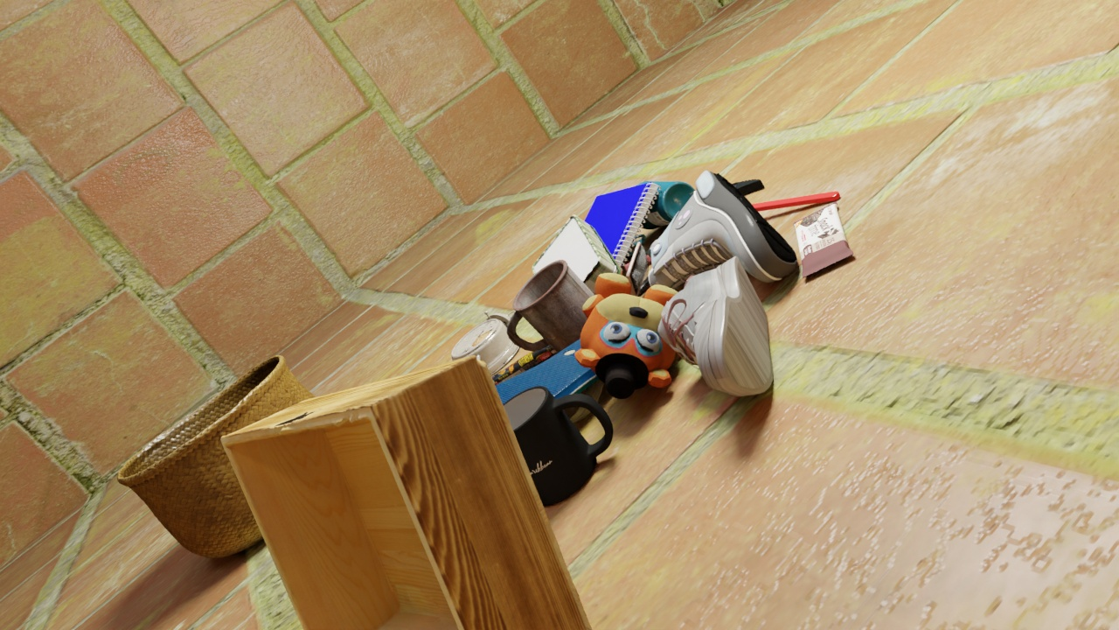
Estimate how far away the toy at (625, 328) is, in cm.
85.5
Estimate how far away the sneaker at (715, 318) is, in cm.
75.9
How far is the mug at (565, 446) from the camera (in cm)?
77.3
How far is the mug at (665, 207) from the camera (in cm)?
123.7
